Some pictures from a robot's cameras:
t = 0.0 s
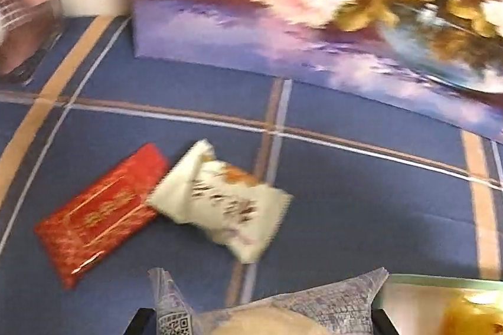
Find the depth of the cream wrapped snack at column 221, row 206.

24.8 centimetres

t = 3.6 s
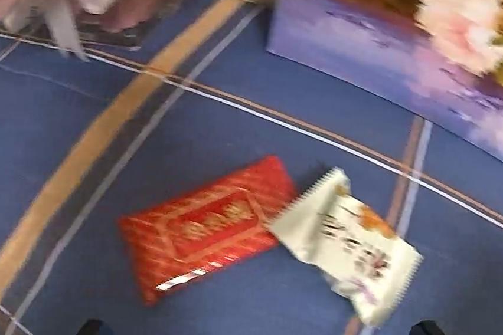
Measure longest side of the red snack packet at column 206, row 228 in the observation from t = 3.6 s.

11.4 centimetres

